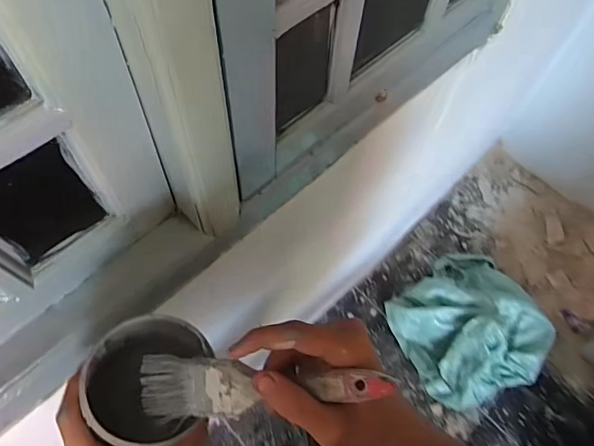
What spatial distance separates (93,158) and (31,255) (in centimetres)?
11.3

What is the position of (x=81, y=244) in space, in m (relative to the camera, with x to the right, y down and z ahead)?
(-0.205, 0.020, 0.423)

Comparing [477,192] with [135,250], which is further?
[477,192]

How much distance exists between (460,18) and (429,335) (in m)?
1.059

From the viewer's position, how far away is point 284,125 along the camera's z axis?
1.555 feet

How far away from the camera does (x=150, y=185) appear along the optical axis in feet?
1.404

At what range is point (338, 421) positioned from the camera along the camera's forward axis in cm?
28.7

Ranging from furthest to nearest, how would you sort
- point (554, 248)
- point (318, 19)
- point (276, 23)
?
point (554, 248) > point (318, 19) > point (276, 23)

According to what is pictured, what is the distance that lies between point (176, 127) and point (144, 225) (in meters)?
0.170

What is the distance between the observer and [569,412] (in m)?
1.451

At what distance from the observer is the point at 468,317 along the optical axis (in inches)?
54.48

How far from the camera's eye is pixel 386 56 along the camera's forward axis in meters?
0.551

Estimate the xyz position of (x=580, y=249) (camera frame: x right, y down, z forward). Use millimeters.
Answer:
(1079, 99, 1695)

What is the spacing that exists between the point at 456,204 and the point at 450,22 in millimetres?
1288

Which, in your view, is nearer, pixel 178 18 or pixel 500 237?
pixel 178 18

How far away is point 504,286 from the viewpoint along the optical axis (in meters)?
1.495

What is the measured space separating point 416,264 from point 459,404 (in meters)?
0.502

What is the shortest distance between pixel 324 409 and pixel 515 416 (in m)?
1.458

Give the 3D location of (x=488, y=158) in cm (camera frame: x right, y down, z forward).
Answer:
(81.7, -27.6, 190.5)

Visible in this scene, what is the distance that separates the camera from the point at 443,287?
4.743ft

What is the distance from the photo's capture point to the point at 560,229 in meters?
1.709

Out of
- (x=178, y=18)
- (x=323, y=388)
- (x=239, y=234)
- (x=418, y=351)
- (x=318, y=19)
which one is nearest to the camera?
(x=178, y=18)
